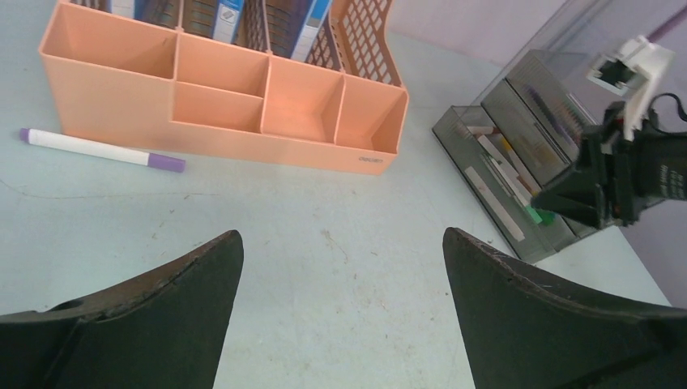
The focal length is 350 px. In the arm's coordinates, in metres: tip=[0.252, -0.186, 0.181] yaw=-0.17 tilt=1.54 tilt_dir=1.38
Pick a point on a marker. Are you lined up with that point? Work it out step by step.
Marker: pixel (41, 138)
Where the gripper would land, going straight down: (249, 339)
Gap right in the image ≈ -0.193 m
Gap up in the image ≈ 0.133 m
Image right, in the arm's axes = (cos(yaw), sin(yaw)) = (cos(-0.17), sin(-0.17)) = (0.986, -0.169)
Image up, in the arm's axes = (-sin(yaw), cos(yaw)) = (0.169, 0.986)
Move = gap right · image right + gap up · image up = -0.193 · (0.986, -0.169) + 0.133 · (0.169, 0.986) = (-0.168, 0.164) m
Goal = tip + move = (0.252, -0.186) + (-0.168, 0.164) = (0.084, -0.022) m
Distance to move = √((-0.168)² + 0.164²) = 0.235 m
Lined up (within 0.02 m)? 0.235 ≥ 0.02, so no
